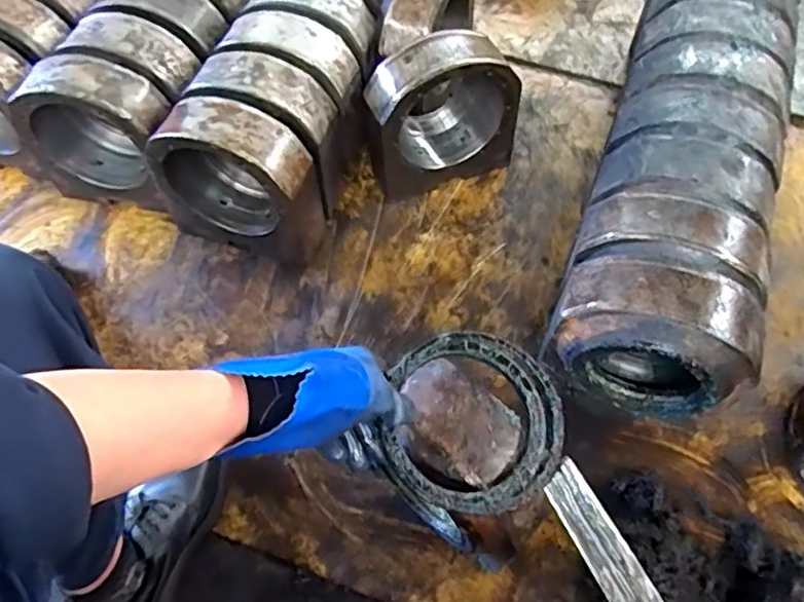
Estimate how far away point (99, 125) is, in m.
0.900
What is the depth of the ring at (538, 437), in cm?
58.4
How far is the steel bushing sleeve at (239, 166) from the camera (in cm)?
92.8
